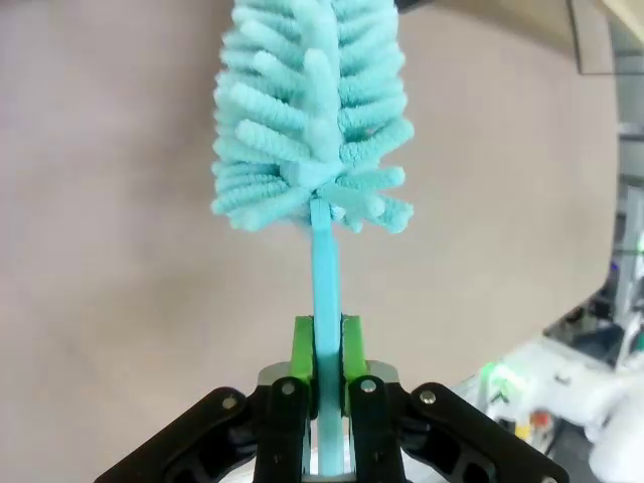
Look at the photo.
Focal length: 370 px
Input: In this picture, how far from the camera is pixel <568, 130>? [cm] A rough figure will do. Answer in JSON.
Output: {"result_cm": 44}
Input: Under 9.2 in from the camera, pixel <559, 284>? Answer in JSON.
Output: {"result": false}
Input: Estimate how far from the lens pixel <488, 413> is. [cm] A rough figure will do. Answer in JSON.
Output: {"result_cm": 71}
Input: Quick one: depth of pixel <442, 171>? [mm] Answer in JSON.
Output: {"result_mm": 337}
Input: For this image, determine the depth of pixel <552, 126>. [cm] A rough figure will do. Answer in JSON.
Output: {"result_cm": 42}
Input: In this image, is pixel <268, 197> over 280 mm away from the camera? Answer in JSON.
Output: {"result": false}
